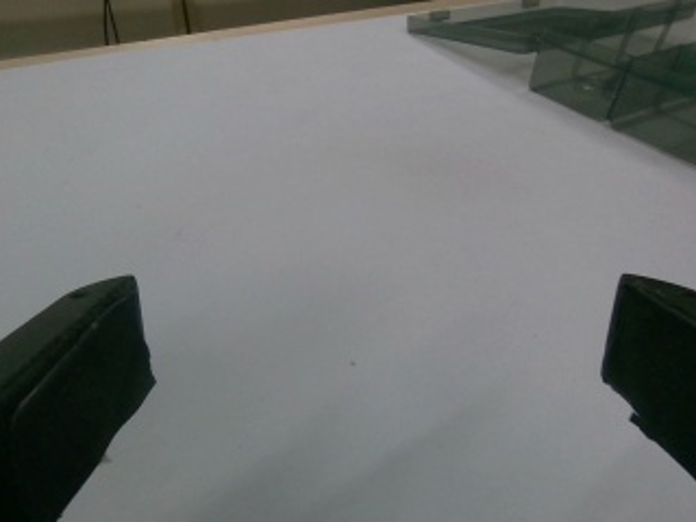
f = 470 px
Looking through the camera, the surface at (209,368) is about 5.9 inches away.
Looking through the camera, the surface at (590,238) is about 8.3 inches away.
Looking through the camera, the surface at (542,464) is about 5.3 inches away.
Looking through the camera, the surface at (305,251) is about 7.7 inches away.
